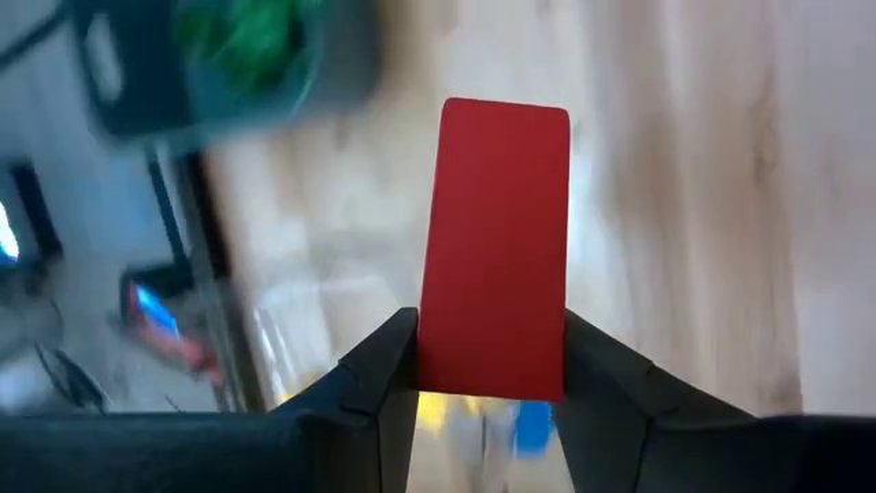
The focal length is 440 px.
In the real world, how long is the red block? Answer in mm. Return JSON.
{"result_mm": 59}
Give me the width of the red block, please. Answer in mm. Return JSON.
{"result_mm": 28}
